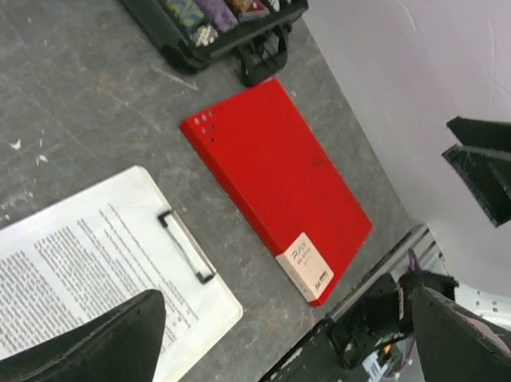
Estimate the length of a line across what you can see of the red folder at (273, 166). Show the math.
Physical span ≈ 30.3 cm
Edges: (226, 101), (347, 266)
Apparent span = √((347 - 226)² + (266 - 101)²) = 205 px
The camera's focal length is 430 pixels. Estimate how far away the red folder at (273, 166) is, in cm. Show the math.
Depth = focal length × physical span / apparent span = 430 × 30.3 / 205 = 63.6 cm
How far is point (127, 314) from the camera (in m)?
0.114
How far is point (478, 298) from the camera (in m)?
0.593
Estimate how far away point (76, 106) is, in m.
0.470
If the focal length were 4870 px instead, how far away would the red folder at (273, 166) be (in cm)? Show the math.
Depth = focal length × physical span / apparent span = 4870 × 30.3 / 205 = 719.8 cm
